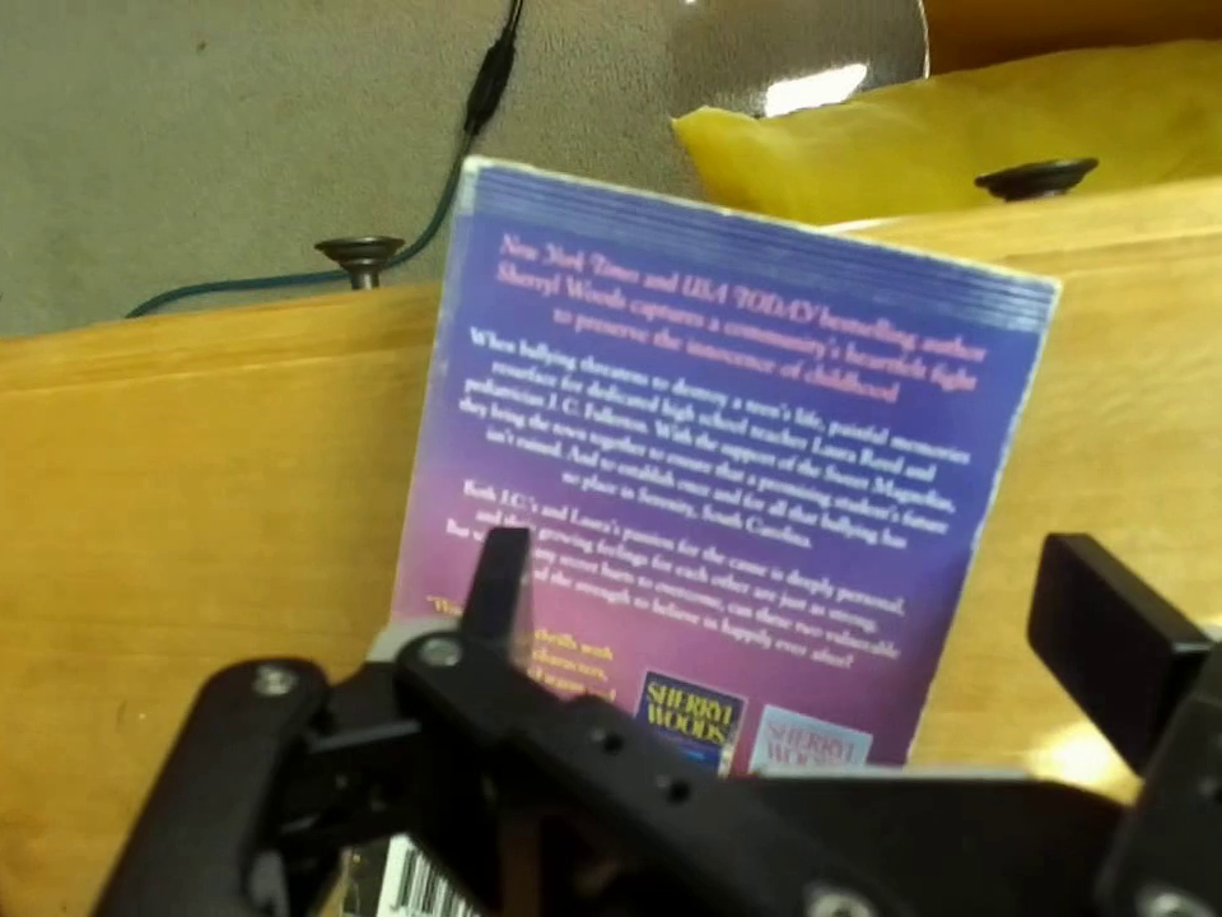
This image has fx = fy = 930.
Input: What would you say the width of the purple cover is? Report lengths in millimeters. Answer in JSON.
Output: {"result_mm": 102}
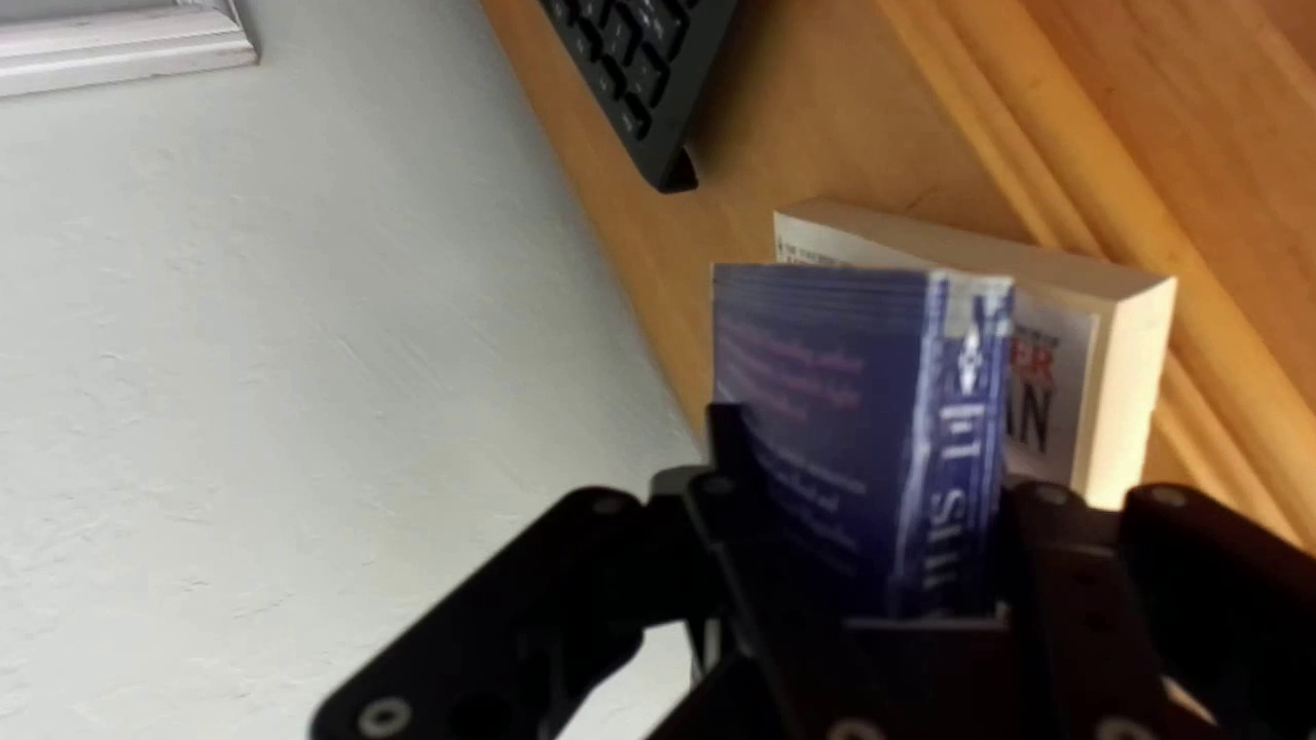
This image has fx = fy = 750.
Input: What would you say the width of the purple-blue book at [856, 350] is? Report lengths in millimeters. Answer in JSON.
Output: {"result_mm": 45}
